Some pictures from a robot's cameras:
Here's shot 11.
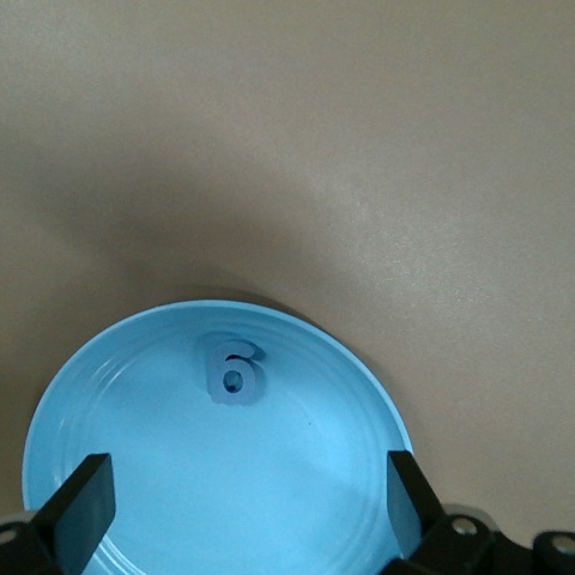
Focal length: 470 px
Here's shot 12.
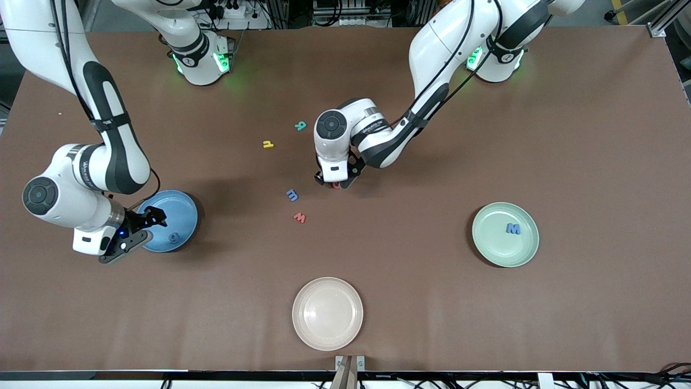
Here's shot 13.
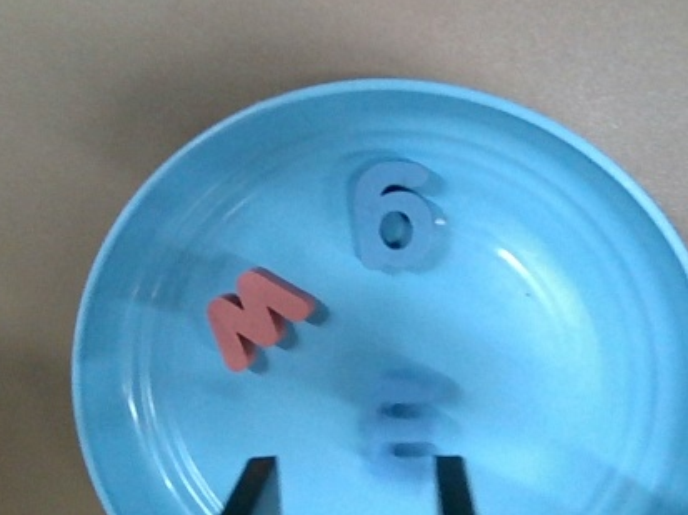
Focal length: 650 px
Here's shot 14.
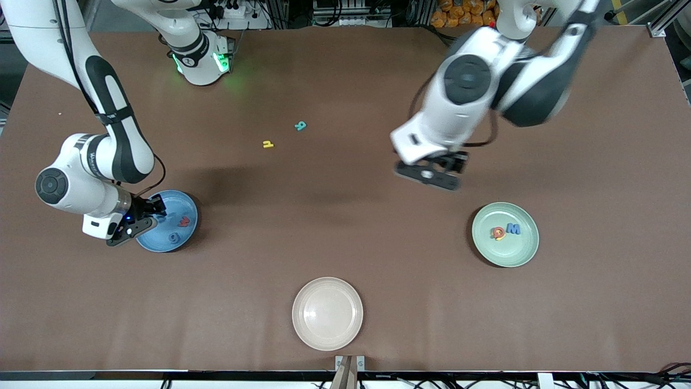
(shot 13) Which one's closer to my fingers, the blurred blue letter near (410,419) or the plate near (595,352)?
blurred blue letter
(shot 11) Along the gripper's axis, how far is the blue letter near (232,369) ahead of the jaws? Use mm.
71
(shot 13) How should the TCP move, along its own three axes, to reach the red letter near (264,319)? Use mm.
left: 31, up: 34, forward: 45
